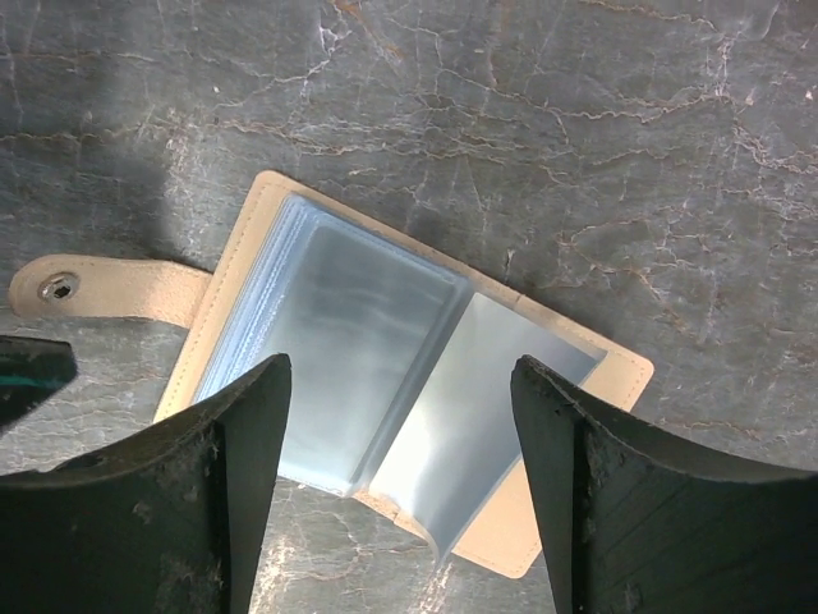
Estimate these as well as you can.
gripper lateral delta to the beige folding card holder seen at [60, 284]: 11cm left
